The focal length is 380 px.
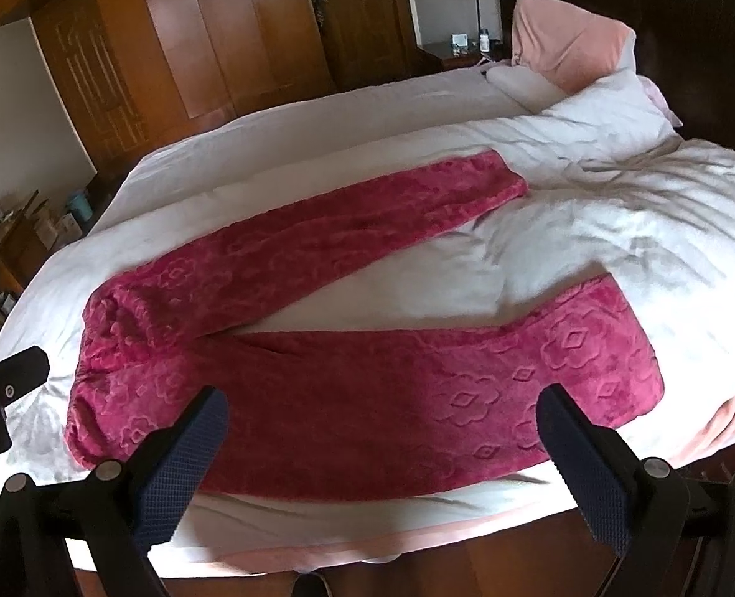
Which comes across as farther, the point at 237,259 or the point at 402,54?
the point at 402,54

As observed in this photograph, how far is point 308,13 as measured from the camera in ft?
7.173

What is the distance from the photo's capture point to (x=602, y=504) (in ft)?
0.227

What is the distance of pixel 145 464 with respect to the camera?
74 millimetres

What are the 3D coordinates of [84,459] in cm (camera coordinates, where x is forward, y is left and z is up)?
(44.7, 45.4, -26.2)

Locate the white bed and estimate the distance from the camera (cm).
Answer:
(663,222), 44.2 cm

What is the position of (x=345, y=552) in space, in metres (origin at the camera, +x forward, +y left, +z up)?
(0.431, 0.031, -0.341)

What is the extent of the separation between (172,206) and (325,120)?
815 mm

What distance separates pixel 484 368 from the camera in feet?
1.528

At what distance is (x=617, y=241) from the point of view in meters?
0.470

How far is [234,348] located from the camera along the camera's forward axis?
547mm

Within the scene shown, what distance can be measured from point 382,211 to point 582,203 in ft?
1.153

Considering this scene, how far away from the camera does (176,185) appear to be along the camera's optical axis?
1236 millimetres

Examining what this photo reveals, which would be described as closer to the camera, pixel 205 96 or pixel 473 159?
pixel 473 159

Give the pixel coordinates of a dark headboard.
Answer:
[725, 60]

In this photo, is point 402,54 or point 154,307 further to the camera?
point 402,54

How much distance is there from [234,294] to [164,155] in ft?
4.507

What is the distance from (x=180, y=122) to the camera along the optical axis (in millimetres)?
2601

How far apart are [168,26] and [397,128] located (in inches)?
90.38
